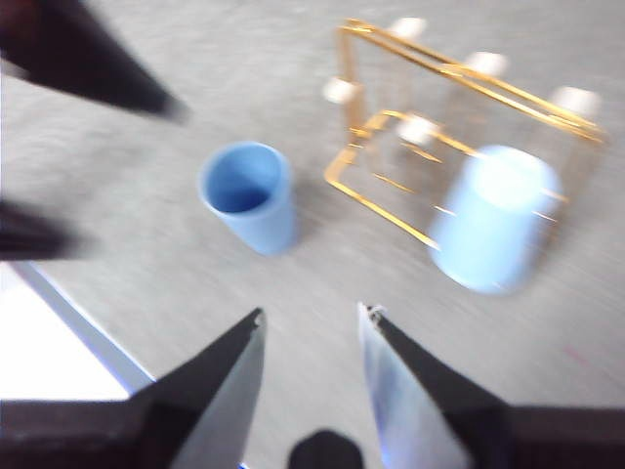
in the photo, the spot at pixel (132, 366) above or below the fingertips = below
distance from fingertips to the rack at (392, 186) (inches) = 15.3
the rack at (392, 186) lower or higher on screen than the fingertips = higher
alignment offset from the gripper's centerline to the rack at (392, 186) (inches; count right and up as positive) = 3.3, -2.4
